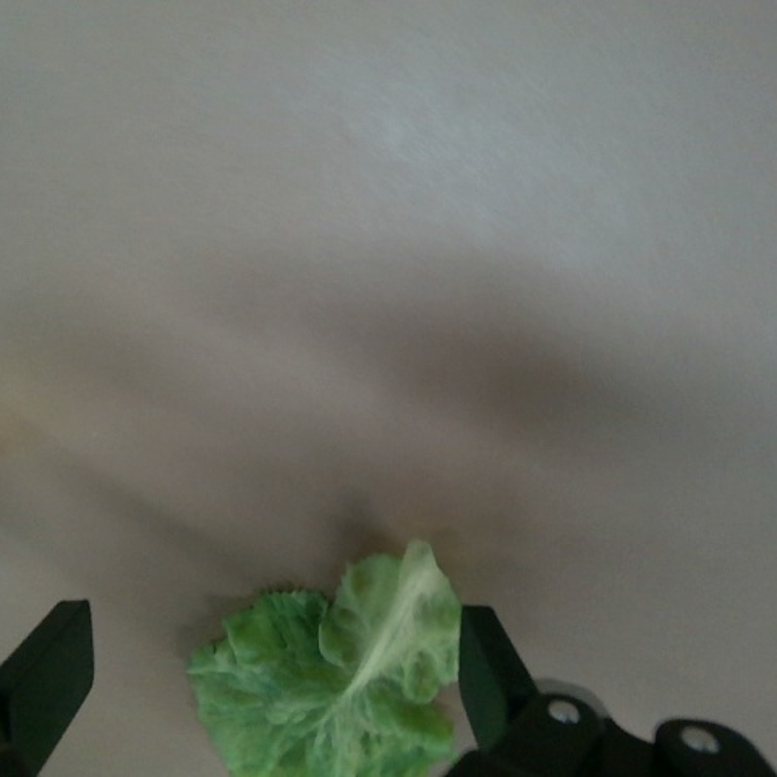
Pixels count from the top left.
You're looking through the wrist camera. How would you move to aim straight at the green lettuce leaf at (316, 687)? Right by 0.9 cm, down by 8.2 cm.
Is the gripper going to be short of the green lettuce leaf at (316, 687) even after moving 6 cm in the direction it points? Yes.
